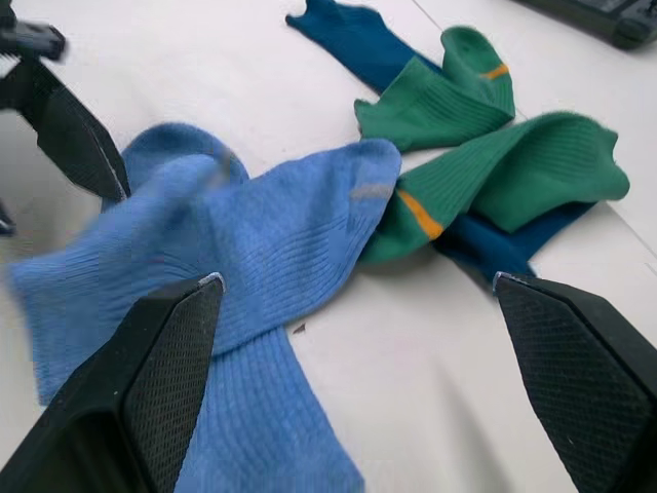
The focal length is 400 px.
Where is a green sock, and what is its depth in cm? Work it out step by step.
Location: (514, 174)
Edge pixels: (471, 142), (496, 225)
Span in the image = sqrt((496 - 471)^2 + (225 - 142)^2) = 87 px
Real span: about 4.9 cm
Depth = focal length * real span / span in the image = 400 * 4.9 / 87 = 22.5 cm
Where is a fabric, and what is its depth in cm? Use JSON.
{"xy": [354, 33], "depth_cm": 35.8}
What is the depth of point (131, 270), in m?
0.139
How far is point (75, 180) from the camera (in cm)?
16.1
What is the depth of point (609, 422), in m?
0.064
